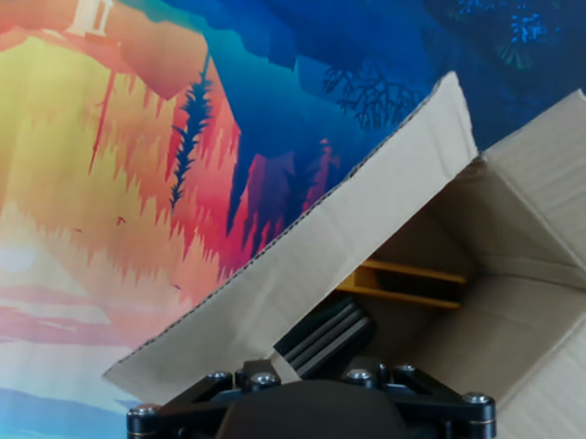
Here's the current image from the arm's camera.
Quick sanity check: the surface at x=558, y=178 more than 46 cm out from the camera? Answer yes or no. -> no
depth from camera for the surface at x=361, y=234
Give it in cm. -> 26.2 cm
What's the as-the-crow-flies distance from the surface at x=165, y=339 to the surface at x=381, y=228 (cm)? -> 11.3 cm
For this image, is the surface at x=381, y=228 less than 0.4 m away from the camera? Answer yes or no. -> yes
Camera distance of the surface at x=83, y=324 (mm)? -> 385 mm
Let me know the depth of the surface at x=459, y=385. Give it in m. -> 0.329 m
